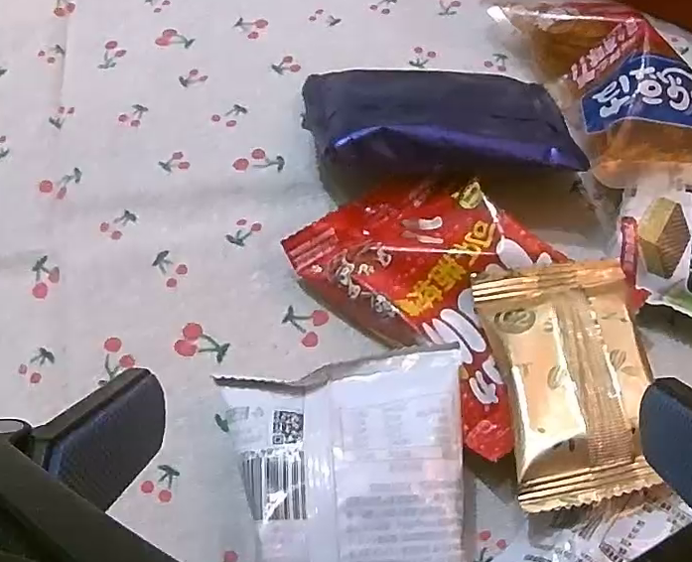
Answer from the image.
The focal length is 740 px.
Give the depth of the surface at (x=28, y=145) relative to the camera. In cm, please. Approx. 28.0 cm
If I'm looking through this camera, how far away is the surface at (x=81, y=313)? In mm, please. Approx. 244 mm
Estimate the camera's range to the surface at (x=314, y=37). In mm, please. Approx. 314 mm
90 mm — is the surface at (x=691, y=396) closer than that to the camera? No
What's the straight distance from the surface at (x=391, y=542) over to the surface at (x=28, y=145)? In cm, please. Approx. 20.9 cm
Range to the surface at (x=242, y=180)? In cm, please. Approx. 27.2 cm
